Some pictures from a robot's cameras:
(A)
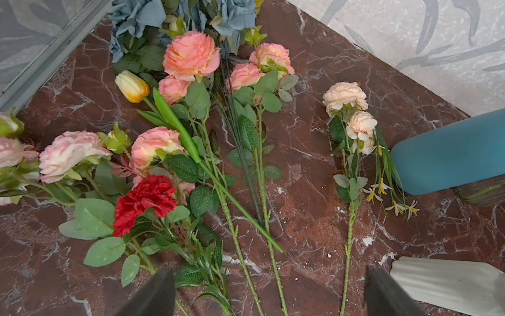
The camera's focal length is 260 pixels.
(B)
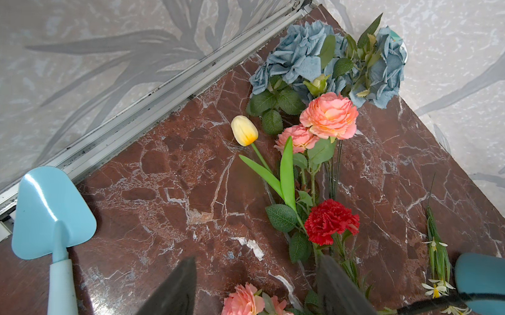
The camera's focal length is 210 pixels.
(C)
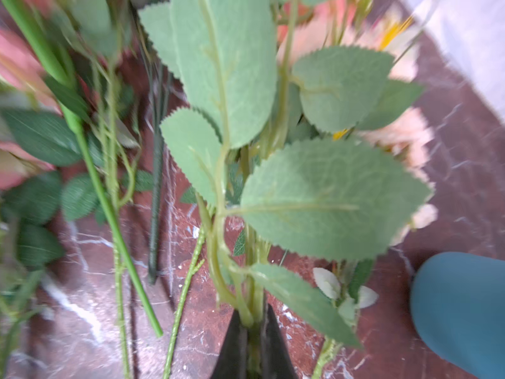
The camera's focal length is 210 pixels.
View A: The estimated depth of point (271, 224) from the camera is 16 in.
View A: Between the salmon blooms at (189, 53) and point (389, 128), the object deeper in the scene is point (389, 128).
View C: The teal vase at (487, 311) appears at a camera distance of 6 in.
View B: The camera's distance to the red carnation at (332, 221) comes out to 11 in.
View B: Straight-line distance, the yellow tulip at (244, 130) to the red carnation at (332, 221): 7 in.
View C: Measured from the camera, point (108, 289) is 7 in away.
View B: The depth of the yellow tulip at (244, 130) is 12 in.
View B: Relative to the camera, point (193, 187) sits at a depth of 12 in.
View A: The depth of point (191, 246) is 13 in.
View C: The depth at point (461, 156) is 10 in.
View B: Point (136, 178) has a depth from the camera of 11 in.
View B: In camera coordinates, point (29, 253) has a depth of 9 in.
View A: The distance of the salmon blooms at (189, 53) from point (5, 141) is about 9 in.
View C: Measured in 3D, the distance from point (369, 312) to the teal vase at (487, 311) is 3 in.
